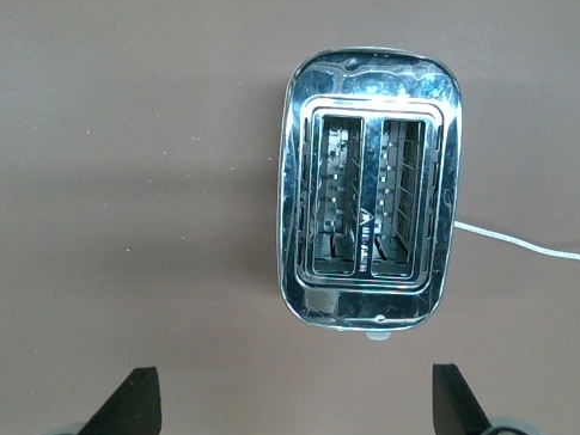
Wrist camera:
* **the spot at (443, 77) depth from viewpoint (centimeters):** 37.2
* **straight-line distance the spot at (443, 77) to the spot at (43, 73) (centimeters):** 47.2
* **the spot at (566, 312) depth (from camera) (centimeters):** 58.8
* **the spot at (317, 233) camera distance (centimeters):** 45.2
* **Distance (the spot at (566, 312), the spot at (317, 233)) (centimeters):** 38.3
* **the spot at (477, 285) ↔ the spot at (261, 8) distance (centimeters):** 43.8
* **the spot at (477, 285) camera depth (centimeters):** 58.9
